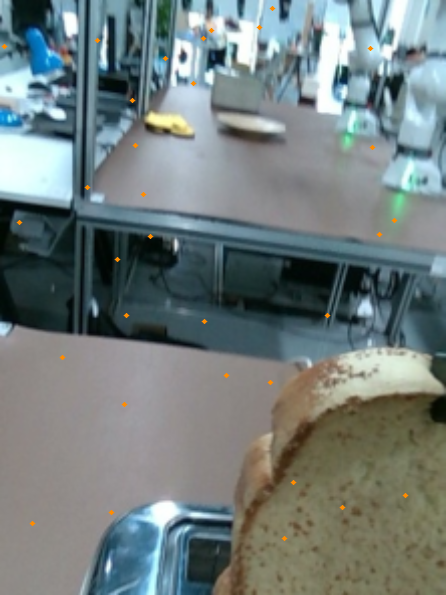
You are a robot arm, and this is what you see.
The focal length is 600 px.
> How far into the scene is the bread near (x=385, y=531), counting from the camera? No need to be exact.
Around 17 centimeters.
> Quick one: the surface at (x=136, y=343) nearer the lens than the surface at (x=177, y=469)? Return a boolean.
False
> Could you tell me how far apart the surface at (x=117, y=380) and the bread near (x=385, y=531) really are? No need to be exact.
Around 66 centimeters.
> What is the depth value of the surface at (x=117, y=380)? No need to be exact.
Around 80 centimeters.
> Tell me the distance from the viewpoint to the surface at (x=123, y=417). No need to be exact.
Around 74 centimeters.
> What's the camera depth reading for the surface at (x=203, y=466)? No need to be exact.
Around 68 centimeters.
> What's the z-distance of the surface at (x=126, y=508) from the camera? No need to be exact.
Around 61 centimeters.
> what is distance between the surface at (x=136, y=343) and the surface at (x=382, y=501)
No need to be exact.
Around 75 centimeters.
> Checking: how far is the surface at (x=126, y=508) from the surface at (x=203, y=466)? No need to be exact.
Around 11 centimeters.
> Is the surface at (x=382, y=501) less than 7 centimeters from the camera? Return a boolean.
False
